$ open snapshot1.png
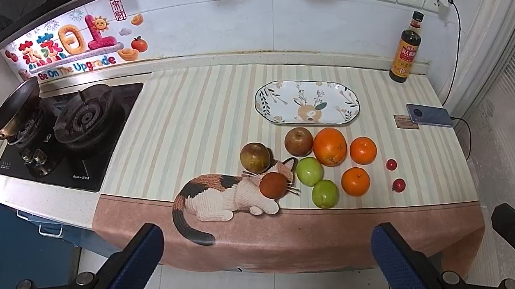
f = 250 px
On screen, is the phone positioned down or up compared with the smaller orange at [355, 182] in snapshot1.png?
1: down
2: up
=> 2
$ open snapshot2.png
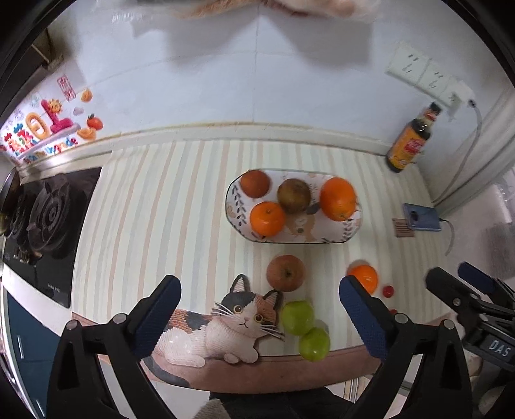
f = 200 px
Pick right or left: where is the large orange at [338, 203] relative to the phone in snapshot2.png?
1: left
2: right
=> 1
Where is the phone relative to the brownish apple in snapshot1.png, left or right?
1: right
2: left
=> 1
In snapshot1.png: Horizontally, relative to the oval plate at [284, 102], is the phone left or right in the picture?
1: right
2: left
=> 1
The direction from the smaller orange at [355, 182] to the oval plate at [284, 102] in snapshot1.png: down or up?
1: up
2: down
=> 1
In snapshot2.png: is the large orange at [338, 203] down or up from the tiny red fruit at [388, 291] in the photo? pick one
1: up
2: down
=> 1
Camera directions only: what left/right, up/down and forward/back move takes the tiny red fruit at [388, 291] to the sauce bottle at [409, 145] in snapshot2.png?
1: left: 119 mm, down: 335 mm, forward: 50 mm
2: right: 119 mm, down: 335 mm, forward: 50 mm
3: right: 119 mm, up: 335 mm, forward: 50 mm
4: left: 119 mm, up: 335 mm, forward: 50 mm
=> 3
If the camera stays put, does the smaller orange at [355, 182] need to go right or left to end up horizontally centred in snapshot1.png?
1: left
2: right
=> 1
